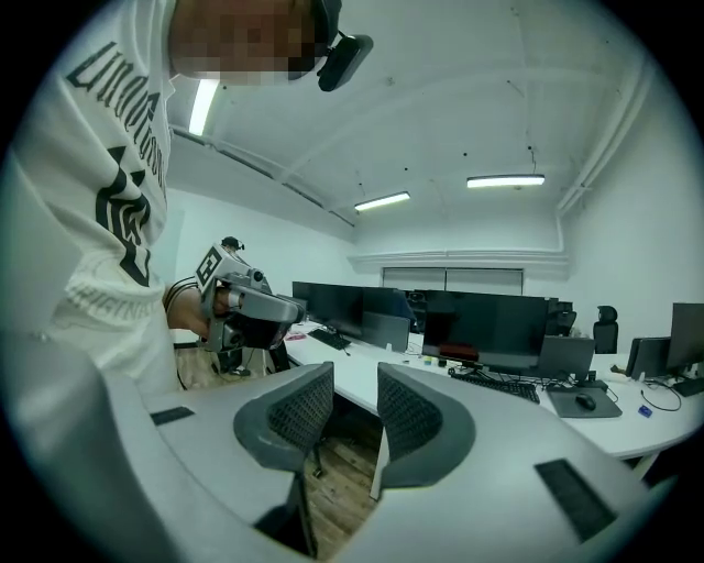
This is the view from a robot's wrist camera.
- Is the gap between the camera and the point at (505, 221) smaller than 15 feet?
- yes
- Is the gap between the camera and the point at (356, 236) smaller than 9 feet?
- no
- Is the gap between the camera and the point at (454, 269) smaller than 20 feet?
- yes
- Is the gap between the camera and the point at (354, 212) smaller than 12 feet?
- no
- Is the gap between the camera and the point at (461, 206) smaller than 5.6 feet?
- no
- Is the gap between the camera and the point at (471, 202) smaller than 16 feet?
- yes
